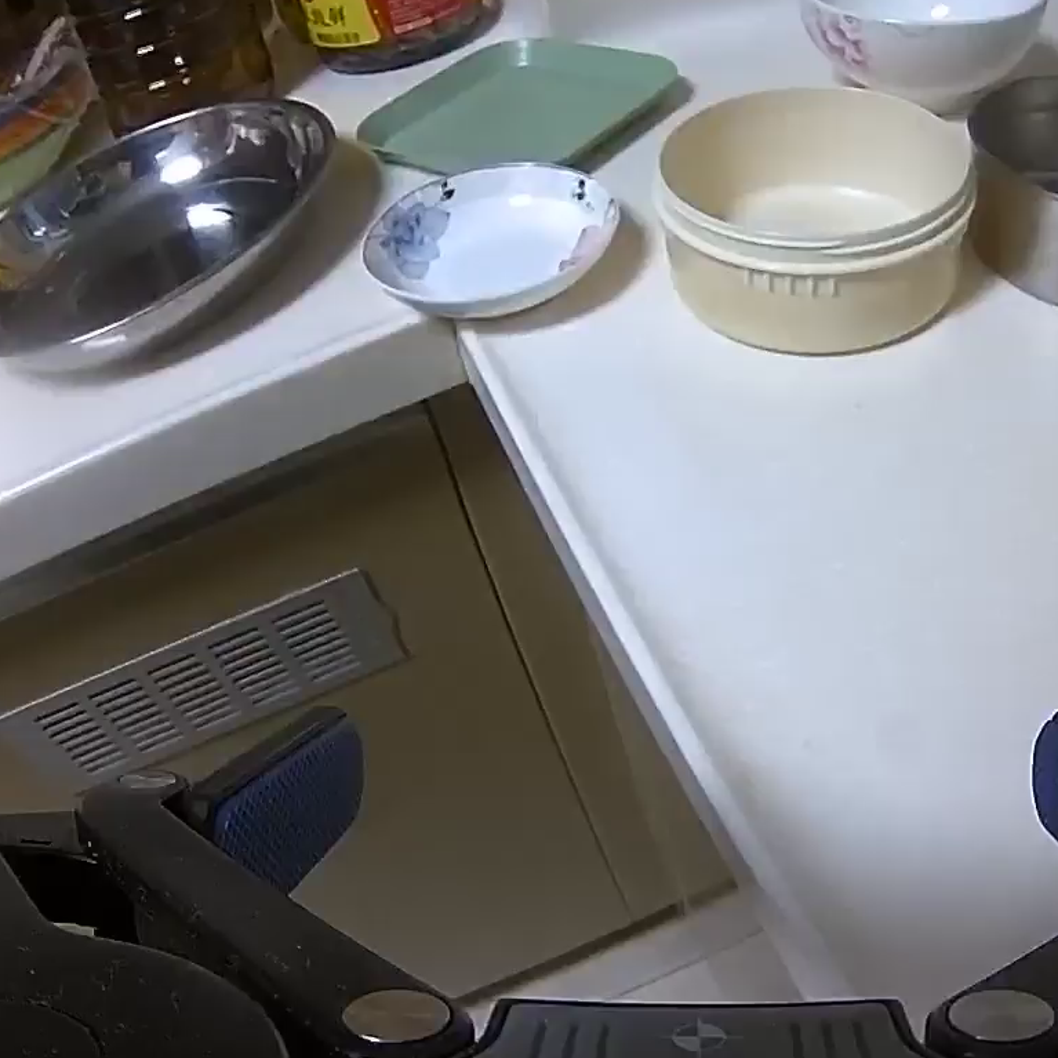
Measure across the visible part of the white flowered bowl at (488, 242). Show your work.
Real size ≈ 10.3 cm
Edge pixels: (366, 268), (618, 215)
Size in the image = √((618 - 366)² + (268 - 215)²) = 258 px
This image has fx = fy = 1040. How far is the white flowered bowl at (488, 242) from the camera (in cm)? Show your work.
Depth = focal length · real size / size in the image = 1040 · 10.3 / 258 = 41.5 cm
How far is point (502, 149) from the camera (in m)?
0.486
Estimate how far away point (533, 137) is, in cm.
49.1
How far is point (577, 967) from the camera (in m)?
0.932
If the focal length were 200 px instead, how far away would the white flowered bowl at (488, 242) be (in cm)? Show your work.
Depth = focal length · real size / size in the image = 200 · 10.3 / 258 = 8.0 cm
